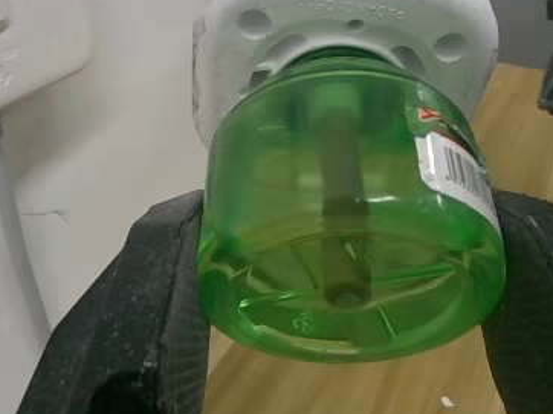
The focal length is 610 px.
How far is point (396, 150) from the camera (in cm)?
7.5
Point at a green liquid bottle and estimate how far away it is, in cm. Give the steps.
Position in the image: (353, 249)
Edge pixels: (205, 204), (492, 204)
Apparent span = 492 − 205 = 287 px
Physical span ≈ 3.7 cm
Depth = focal length × physical span / apparent span = 610 × 3.7 / 287 = 7.9 cm
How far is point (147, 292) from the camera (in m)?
0.070
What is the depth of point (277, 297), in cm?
7.9
